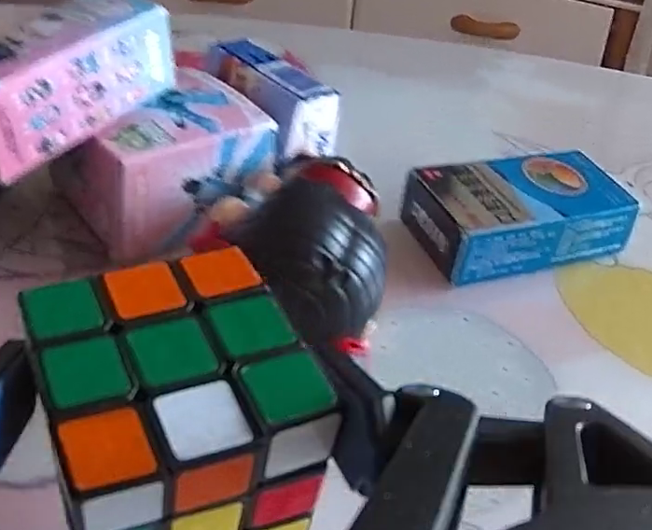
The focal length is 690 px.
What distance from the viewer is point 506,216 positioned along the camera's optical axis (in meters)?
0.268

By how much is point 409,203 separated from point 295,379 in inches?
7.53

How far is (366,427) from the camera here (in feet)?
0.337

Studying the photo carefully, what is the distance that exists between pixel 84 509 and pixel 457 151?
29.7 centimetres

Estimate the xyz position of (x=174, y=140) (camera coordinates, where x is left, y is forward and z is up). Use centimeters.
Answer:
(5.3, 23.7, 4.4)

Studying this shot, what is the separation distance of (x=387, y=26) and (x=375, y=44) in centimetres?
85.5

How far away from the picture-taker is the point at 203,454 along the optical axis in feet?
0.323

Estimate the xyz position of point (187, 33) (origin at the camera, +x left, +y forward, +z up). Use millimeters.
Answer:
(90, 441, 155)

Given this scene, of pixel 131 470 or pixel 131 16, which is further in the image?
pixel 131 16

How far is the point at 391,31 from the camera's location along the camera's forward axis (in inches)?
49.93

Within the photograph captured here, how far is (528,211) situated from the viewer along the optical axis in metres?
0.273

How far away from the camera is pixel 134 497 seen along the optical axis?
0.096 meters

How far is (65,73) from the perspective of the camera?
21.2 cm

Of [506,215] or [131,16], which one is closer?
[131,16]

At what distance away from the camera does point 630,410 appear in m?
0.229

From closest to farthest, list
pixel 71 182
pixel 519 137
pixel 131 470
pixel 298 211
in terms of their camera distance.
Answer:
pixel 131 470 → pixel 298 211 → pixel 71 182 → pixel 519 137

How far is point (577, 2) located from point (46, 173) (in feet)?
3.958

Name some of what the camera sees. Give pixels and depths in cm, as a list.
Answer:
- doll [318,239]: 20.6 cm
- cube [187,379]: 10.6 cm
